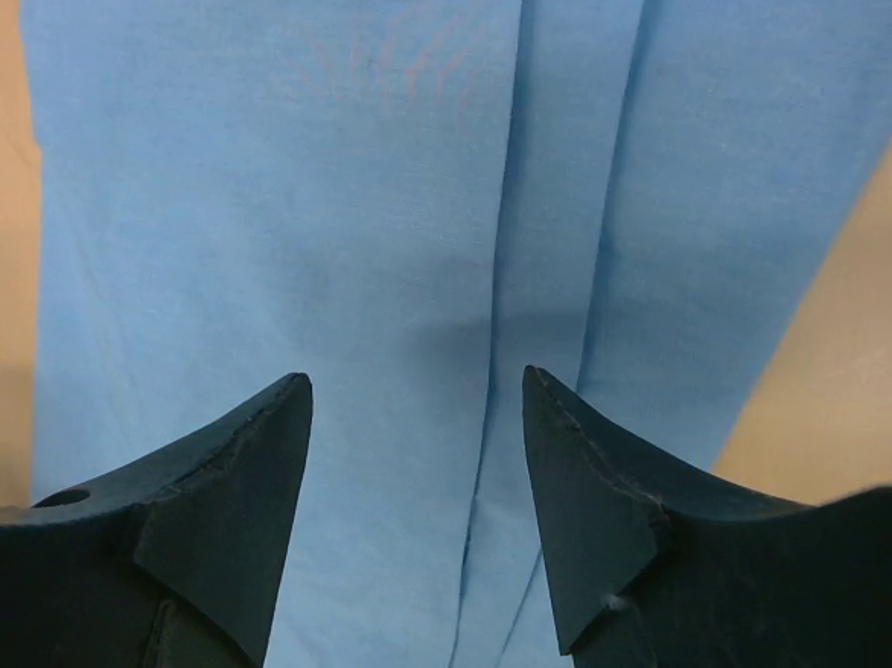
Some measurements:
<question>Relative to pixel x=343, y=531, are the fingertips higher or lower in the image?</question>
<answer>higher</answer>
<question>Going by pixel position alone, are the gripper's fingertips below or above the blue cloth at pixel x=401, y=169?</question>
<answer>below</answer>
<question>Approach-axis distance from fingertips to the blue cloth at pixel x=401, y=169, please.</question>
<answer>2.5 in</answer>
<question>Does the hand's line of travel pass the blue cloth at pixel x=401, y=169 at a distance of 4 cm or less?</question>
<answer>yes</answer>
